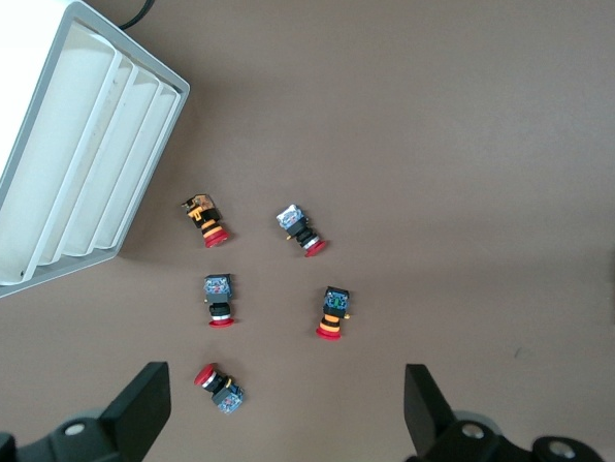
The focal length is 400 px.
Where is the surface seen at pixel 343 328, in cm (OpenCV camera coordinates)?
(5.6, 15.3, 62.8)

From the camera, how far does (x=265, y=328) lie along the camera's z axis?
630 millimetres

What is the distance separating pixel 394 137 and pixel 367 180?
7.4 centimetres

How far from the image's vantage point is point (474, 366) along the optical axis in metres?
0.631

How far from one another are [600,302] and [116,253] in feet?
2.476

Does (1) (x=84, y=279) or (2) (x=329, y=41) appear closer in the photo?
(2) (x=329, y=41)

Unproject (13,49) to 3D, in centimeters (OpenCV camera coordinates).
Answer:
(-23.1, -14.3, 31.6)

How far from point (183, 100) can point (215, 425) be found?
51.4 cm

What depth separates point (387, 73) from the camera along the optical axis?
0.584 meters

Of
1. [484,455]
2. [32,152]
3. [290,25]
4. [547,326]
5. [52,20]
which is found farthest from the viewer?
[547,326]

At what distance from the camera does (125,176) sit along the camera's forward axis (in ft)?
1.786

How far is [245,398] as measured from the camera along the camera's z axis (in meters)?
0.644

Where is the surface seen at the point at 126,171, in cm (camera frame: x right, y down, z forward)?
(-24.2, -8.0, 53.6)

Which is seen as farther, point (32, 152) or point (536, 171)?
point (536, 171)

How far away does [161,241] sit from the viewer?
618mm

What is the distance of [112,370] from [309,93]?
1.755 ft

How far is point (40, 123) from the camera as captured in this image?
0.343m

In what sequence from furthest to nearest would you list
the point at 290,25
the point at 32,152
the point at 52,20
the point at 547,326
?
the point at 547,326 → the point at 290,25 → the point at 32,152 → the point at 52,20

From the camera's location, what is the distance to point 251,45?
0.583 metres

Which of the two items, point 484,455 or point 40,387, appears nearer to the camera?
point 484,455

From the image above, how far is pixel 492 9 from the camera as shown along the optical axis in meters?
0.570

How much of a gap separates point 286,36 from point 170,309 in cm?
44.8

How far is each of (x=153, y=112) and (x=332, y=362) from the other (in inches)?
17.88
